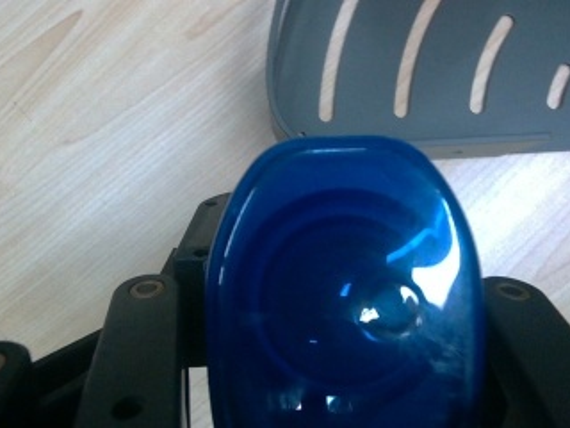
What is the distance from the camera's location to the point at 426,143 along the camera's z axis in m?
0.20

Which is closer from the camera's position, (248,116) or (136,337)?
(136,337)

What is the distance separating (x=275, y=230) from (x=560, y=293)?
20.6 cm

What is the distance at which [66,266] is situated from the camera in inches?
8.17

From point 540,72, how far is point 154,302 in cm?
23.0

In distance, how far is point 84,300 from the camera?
20.7cm

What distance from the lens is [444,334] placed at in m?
0.07

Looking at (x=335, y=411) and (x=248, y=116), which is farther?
(x=248, y=116)

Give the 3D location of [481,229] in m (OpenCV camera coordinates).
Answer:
(0.105, 0.008, 0.209)

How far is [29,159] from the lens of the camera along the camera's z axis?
209 mm

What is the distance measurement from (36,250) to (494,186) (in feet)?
0.83

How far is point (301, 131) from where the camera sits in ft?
0.68

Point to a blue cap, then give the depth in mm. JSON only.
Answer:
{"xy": [339, 268], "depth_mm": 70}

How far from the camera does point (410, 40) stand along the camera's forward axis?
0.21m

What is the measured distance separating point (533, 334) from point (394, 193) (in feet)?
0.11

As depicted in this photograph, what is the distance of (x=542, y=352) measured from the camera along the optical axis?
6.1 centimetres

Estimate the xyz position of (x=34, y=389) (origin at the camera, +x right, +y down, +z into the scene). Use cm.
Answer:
(-4.1, 2.9, 6.1)
